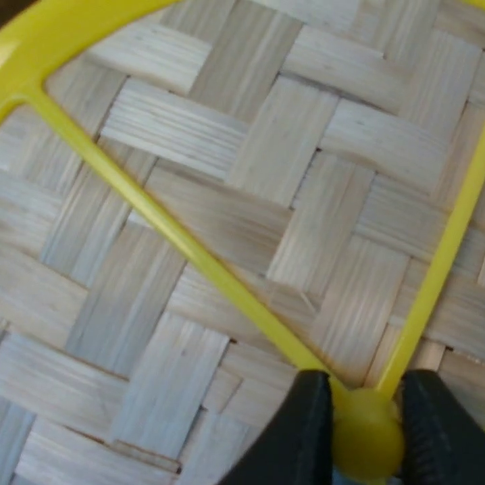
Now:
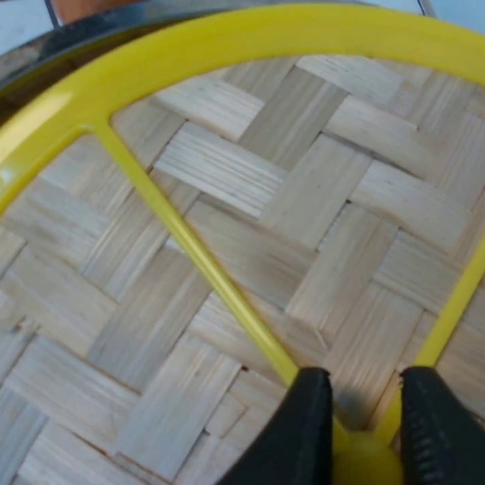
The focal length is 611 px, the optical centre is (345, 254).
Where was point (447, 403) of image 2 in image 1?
on the gripper
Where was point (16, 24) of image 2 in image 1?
out of view
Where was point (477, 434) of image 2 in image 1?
on the gripper
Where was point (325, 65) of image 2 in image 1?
out of view
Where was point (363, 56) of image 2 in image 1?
out of view
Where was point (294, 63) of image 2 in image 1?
out of view
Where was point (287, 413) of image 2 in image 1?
on the gripper
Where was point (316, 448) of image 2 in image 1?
on the gripper
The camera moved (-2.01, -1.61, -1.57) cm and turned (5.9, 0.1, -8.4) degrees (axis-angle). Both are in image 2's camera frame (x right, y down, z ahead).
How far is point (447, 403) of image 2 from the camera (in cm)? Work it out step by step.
In image 1: it moves with the camera, so can't triangulate
Depth ≈ 9.8 cm
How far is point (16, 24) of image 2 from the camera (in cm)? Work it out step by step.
In image 1: out of view, so can't triangulate
Depth ≈ 23.1 cm
